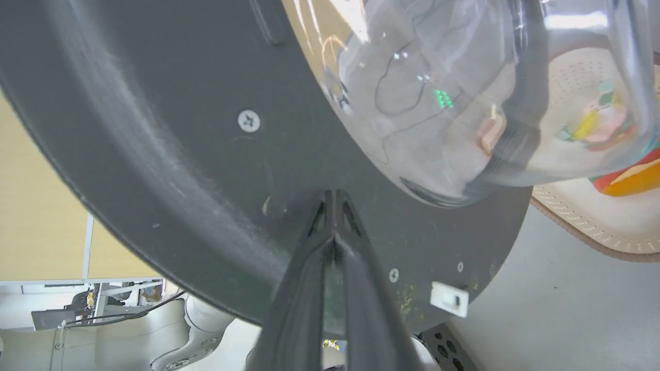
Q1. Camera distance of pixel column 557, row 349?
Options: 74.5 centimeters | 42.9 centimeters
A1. 42.9 centimeters

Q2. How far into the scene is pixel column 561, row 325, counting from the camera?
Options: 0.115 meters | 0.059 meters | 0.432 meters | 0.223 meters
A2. 0.432 meters

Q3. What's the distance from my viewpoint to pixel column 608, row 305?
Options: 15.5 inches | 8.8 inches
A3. 15.5 inches

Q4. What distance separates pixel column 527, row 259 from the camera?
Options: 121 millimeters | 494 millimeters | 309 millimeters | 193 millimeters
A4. 494 millimeters

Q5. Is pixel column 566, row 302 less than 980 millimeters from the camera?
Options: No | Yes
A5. Yes

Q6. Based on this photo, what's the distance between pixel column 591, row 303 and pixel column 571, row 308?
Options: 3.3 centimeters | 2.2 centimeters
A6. 3.3 centimeters

